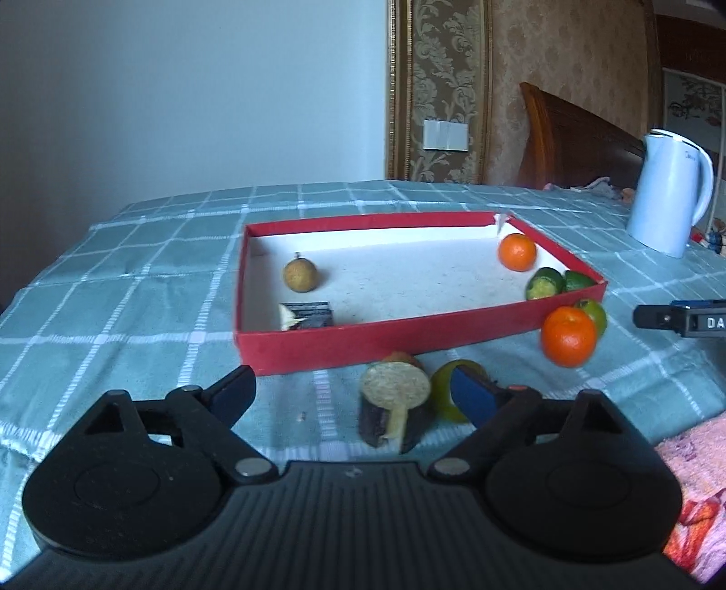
[request] Where should a highlight box go to cover the green fruit at column 545, row 283, right or left?
[reply] right
[request] Which side of the green fruit at column 545, row 283 is the inner side, facing the brown fruit at column 298, row 273, in the image, left or right?
[reply] left
